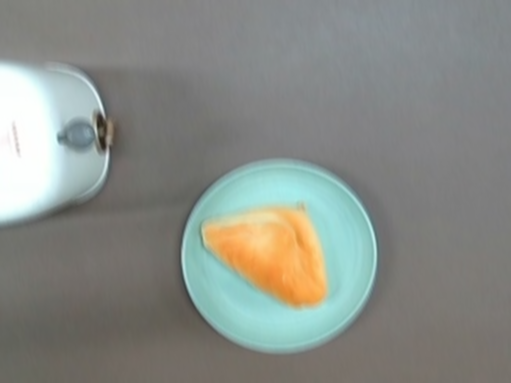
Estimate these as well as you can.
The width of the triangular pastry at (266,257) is 95 millimeters.
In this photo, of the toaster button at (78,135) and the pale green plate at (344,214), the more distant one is the pale green plate.
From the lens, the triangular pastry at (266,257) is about 591 millimeters away.
